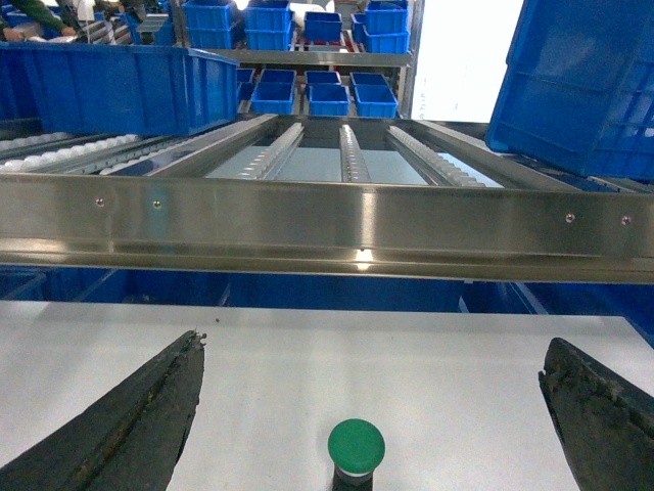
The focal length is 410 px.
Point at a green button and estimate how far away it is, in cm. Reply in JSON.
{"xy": [357, 446], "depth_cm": 26.8}
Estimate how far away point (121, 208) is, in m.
0.397
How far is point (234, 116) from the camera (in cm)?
122.0
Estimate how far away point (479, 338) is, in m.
0.479
